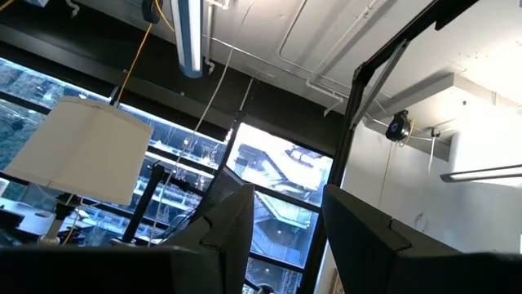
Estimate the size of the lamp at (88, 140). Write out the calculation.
Actual span ≈ 24.4 cm
Endpoints: (61, 199), (106, 103)
Span in pixels = √((106 − 61)² + (199 − 103)²) = 106 px
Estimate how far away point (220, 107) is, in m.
3.68
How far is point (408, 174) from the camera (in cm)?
343.1
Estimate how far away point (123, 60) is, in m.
3.40
